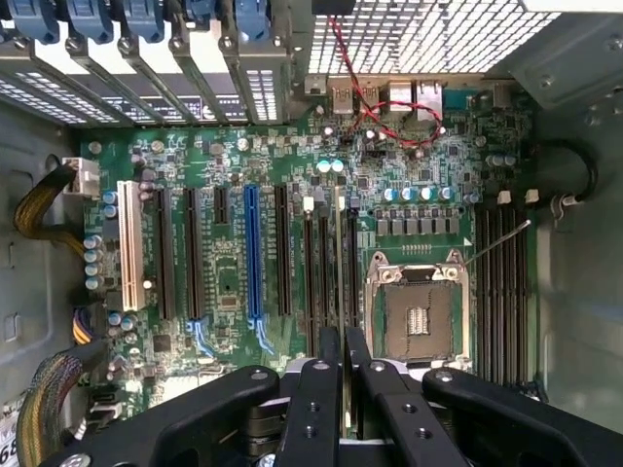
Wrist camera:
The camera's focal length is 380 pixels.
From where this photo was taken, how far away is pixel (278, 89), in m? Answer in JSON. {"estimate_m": 0.200}
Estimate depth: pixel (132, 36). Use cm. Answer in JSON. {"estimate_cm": 15.3}
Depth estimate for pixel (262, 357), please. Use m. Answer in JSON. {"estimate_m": 0.273}
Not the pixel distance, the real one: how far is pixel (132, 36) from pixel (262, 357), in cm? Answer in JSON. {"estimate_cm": 20.9}
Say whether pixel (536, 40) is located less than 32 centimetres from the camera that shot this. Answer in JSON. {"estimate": true}
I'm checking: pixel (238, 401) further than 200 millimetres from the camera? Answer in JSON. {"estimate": false}
